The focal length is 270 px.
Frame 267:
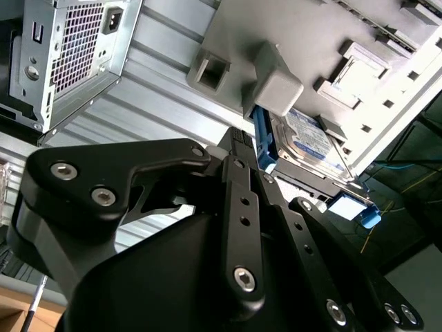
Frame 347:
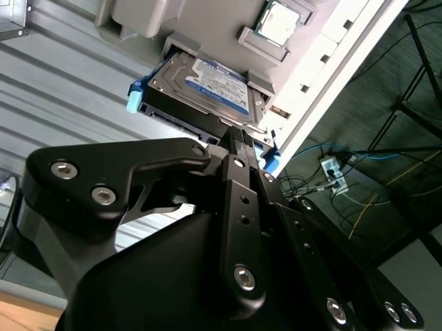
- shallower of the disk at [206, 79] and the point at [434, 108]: disk at [206, 79]
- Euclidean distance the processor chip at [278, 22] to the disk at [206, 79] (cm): 10.7
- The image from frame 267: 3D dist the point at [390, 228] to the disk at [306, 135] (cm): 157.5
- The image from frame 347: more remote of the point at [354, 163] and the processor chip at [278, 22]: point at [354, 163]
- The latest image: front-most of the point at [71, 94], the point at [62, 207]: point at [62, 207]
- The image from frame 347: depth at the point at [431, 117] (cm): 117.5
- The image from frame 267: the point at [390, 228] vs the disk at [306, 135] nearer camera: disk at [306, 135]
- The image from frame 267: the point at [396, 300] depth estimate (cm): 8.4
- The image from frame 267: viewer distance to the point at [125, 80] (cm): 34.7
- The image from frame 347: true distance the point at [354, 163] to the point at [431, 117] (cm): 36.8
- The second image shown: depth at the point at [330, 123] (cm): 123.1
